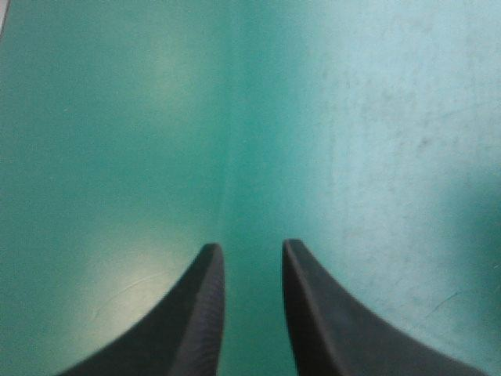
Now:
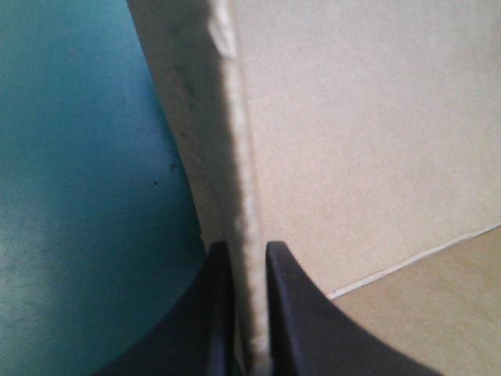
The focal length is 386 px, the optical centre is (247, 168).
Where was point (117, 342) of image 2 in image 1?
out of view
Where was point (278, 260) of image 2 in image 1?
on the gripper
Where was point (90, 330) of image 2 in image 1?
out of view
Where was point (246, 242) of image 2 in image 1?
moved
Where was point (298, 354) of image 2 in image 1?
on the gripper
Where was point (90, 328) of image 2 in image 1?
out of view
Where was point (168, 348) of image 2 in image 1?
on the gripper
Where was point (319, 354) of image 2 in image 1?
on the gripper
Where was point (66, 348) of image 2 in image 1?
out of view
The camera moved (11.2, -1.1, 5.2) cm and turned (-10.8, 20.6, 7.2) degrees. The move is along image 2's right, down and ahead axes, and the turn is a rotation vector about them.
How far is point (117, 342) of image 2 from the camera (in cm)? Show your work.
Same point in image 1: out of view, so can't triangulate
Depth ≈ 21.0 cm
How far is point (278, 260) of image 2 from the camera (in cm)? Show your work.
Same point in image 1: it moves with the camera, so can't triangulate
Depth ≈ 10.1 cm
